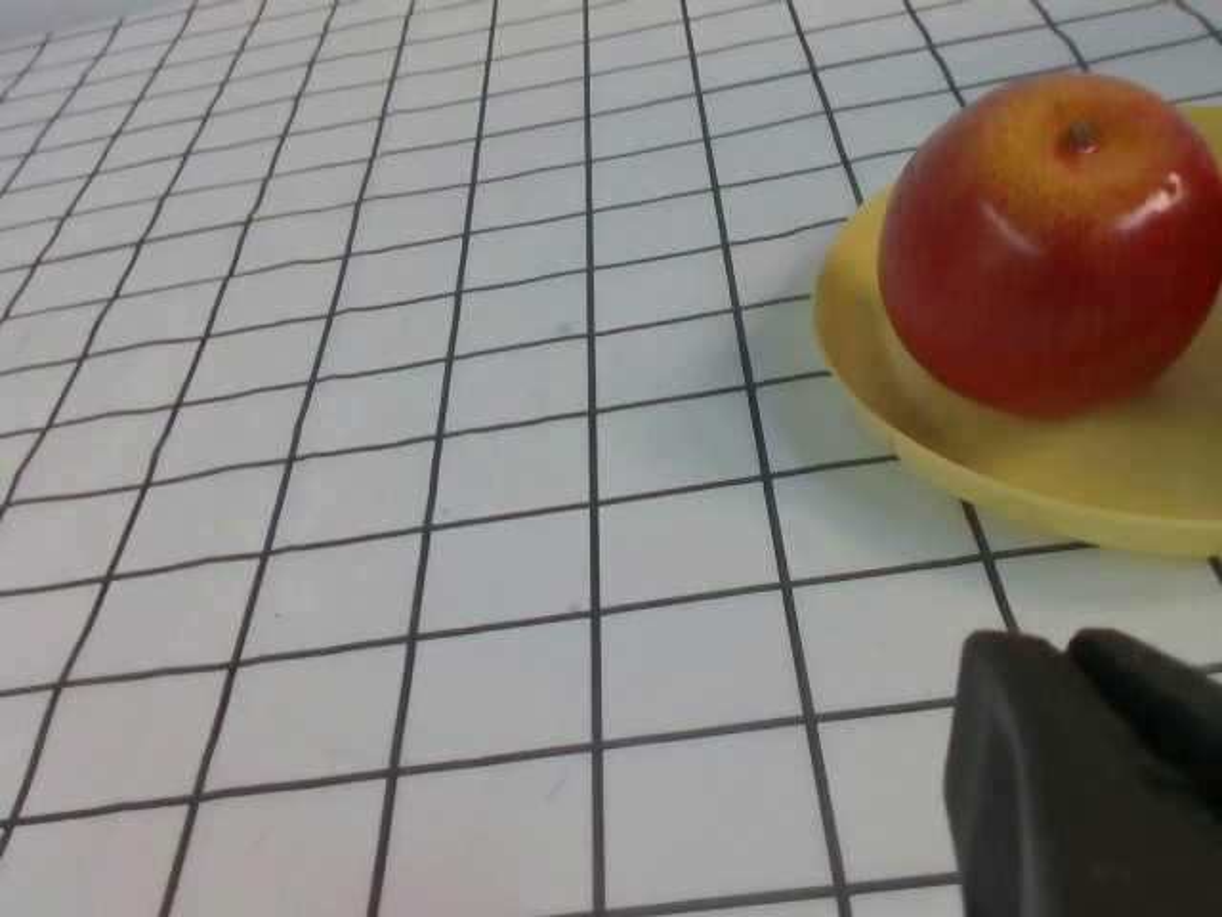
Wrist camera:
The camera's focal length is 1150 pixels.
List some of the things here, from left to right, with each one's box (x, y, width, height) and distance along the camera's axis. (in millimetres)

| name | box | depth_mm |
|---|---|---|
| yellow plate | [815, 191, 407, 365] | 289 |
| red apple | [878, 73, 344, 343] | 260 |

